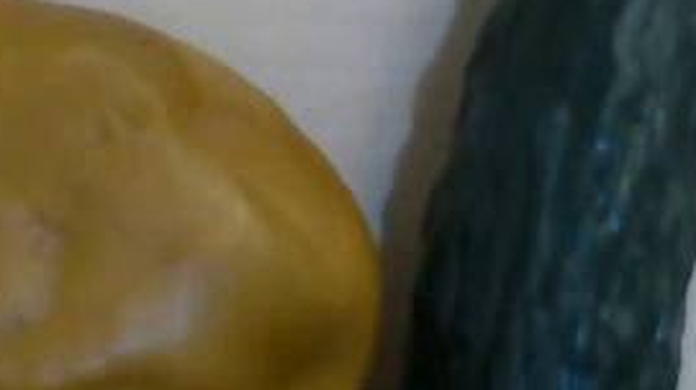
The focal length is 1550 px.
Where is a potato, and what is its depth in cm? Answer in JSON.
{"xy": [8, 234], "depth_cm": 16.8}
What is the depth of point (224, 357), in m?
0.17
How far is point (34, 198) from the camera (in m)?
0.17
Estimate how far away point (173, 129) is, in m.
0.18
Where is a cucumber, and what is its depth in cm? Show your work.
Location: (558, 339)
Endpoints: (426, 251), (692, 269)
Apparent span = √((692 - 426)² + (269 - 251)²) = 267 px
Physical span ≈ 3.4 cm
Depth = focal length · physical span / apparent span = 1550 · 3.4 / 267 = 19.7 cm
